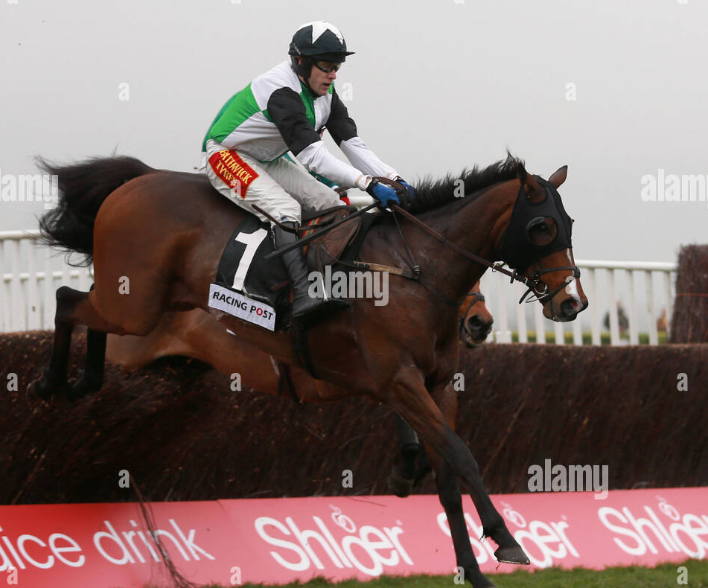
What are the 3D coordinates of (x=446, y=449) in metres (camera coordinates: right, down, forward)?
(0.42, 0.70, 5.07)

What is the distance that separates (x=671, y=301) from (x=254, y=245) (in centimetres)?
512

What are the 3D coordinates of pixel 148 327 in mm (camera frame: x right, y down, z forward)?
(-1128, 182, 6199)

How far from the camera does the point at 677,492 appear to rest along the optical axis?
28.1ft

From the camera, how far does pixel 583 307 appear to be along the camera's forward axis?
5.04m

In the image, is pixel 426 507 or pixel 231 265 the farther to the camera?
pixel 426 507

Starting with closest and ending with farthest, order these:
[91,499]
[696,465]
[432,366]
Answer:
[432,366], [91,499], [696,465]

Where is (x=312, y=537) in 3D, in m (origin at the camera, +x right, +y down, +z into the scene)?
(-0.26, 1.51, 6.95)

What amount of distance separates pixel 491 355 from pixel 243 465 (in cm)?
204

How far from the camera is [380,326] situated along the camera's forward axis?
5.39m

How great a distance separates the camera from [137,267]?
242 inches

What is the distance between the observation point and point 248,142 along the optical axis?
599cm

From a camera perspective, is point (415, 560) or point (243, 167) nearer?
point (243, 167)

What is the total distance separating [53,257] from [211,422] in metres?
1.39

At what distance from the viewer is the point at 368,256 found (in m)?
5.54

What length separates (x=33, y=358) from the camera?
6.52 m

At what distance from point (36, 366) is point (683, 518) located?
481cm

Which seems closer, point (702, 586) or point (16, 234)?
point (702, 586)

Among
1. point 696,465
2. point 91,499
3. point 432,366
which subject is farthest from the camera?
point 696,465

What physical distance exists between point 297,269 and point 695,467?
4.85 m

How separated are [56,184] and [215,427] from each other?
1756 millimetres

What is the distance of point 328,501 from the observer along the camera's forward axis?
7.18 meters

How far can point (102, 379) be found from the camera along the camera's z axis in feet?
21.0
